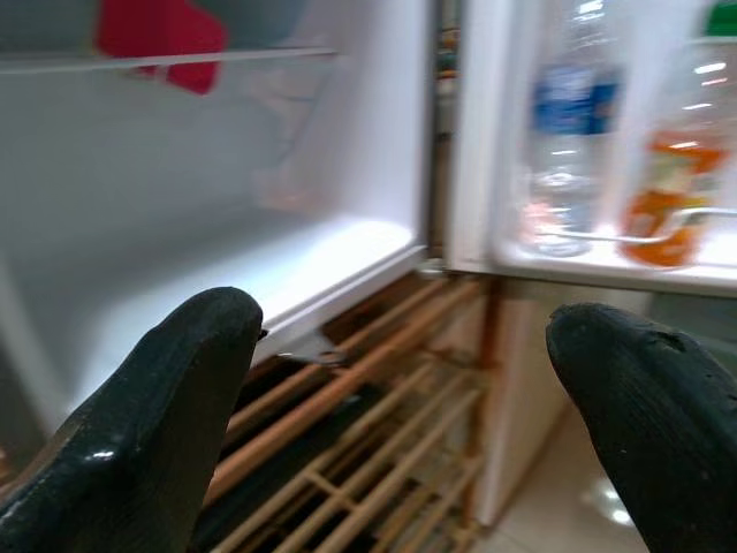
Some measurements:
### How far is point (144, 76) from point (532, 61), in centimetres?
33.8 cm.

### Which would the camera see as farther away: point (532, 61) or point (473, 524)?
Point (473, 524).

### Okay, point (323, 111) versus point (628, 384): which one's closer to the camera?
Point (628, 384).

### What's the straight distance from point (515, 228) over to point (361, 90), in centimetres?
21.6 cm.

